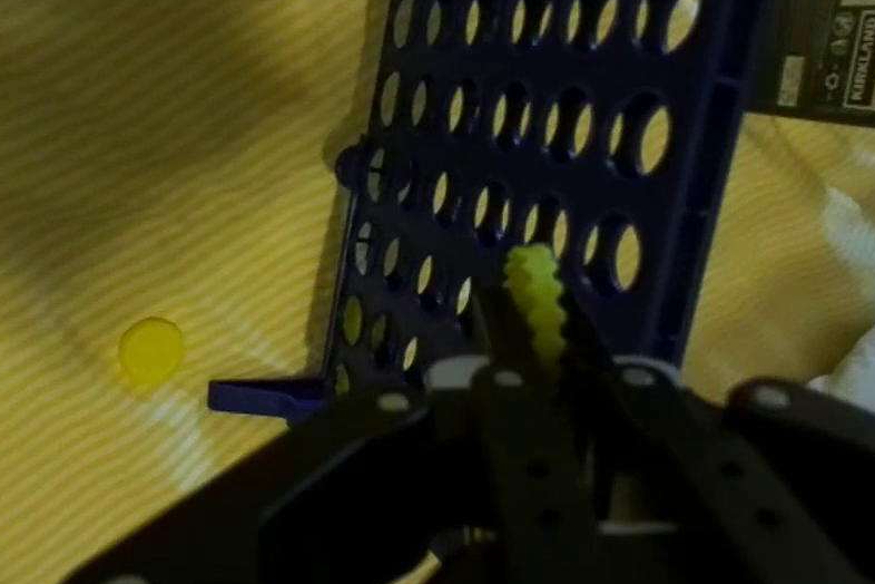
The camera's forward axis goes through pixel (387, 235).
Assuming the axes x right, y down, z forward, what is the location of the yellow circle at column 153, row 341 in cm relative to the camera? (-11.7, 5.1, 40.6)
